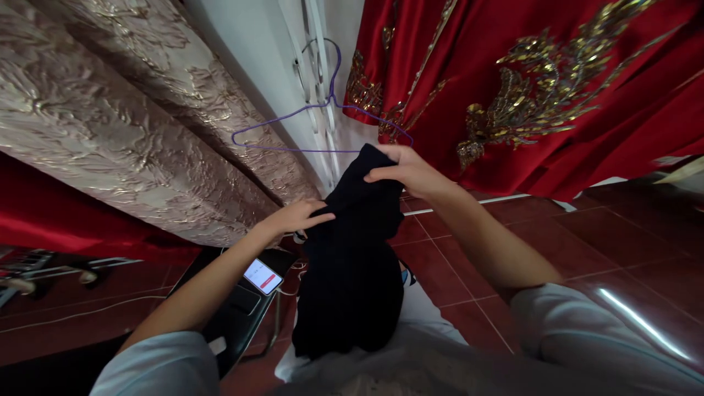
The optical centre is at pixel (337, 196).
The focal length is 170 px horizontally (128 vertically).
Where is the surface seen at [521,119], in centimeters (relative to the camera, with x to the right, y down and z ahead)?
(27.0, -14.9, 25.5)

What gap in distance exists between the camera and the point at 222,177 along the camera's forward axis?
1.370 ft

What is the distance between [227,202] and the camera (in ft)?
1.427

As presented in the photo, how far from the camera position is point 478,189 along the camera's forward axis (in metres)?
0.360

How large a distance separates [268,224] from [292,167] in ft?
1.079

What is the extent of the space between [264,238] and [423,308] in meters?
0.395

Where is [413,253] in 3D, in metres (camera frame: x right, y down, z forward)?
(0.477, 0.465, 1.082)

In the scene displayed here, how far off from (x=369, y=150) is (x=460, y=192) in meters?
0.132

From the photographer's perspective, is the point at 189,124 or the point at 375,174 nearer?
the point at 375,174

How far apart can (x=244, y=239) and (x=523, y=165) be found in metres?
0.508

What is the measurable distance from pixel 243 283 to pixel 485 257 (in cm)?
67.7

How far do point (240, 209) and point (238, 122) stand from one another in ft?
0.950

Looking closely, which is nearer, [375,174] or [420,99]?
[375,174]

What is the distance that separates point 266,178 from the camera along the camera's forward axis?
0.558m

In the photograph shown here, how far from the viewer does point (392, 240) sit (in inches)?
40.60

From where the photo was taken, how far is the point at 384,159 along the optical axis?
226 mm

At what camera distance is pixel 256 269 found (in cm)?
61.0

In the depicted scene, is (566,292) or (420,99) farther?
(420,99)

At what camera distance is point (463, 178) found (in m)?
0.366

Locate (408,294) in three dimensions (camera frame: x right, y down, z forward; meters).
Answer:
(0.159, 0.285, 0.387)

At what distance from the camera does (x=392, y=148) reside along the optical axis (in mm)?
230
